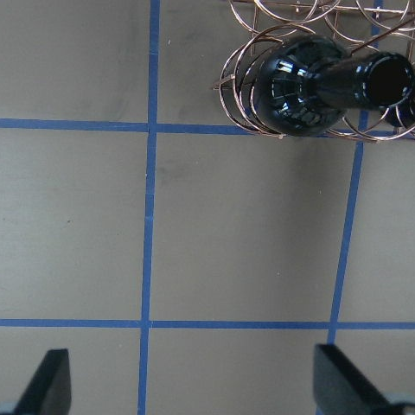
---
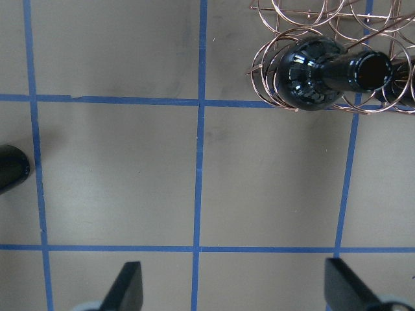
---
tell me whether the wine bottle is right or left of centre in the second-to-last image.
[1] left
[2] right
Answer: [2]
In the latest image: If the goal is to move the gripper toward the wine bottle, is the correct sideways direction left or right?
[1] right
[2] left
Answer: [2]
